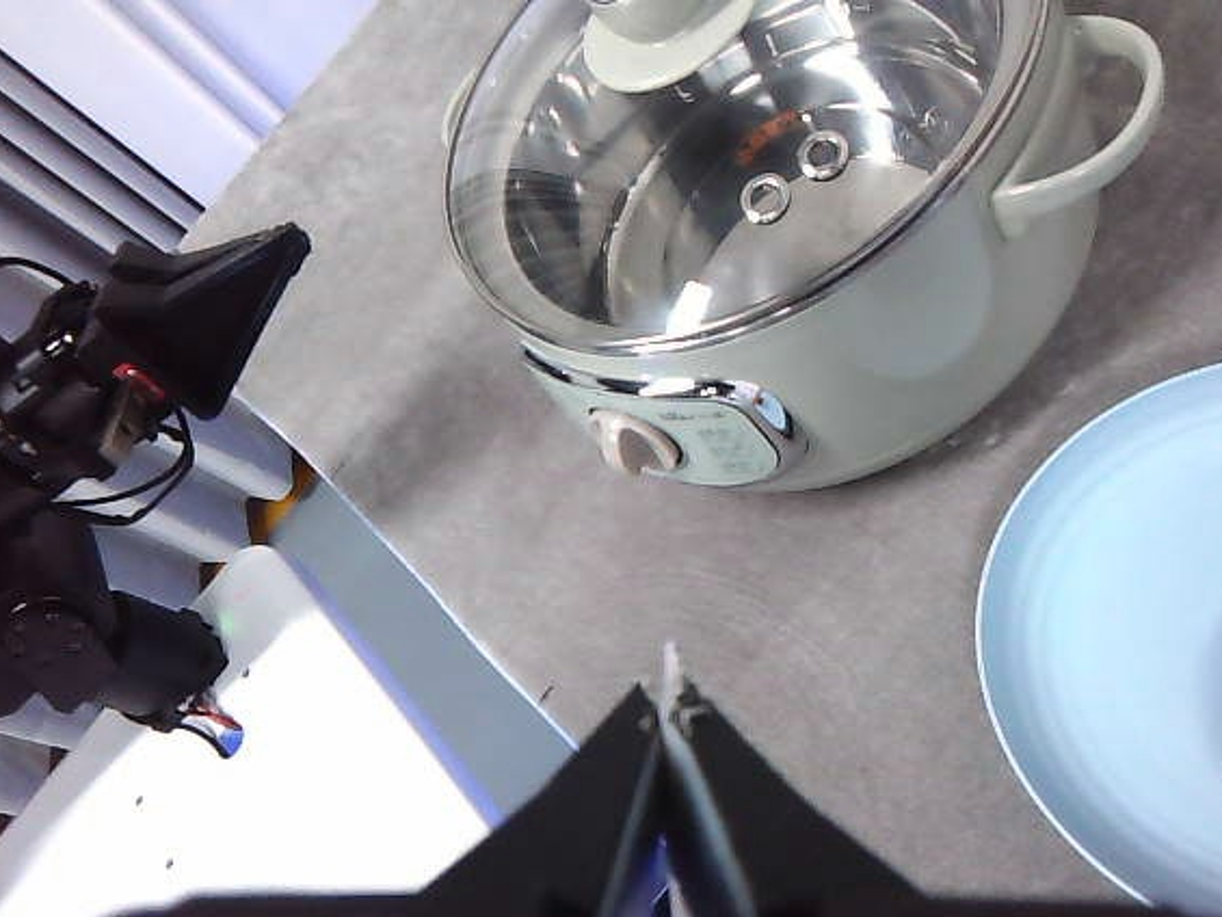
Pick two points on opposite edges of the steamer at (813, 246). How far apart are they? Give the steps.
True size ≈ 24.6 cm
Edge pixels: (453, 246), (1091, 246)
Size in pixels = 1091 - 453 = 638 px
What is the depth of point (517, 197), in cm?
42.4
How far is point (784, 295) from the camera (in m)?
0.31
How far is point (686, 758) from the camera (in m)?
0.10
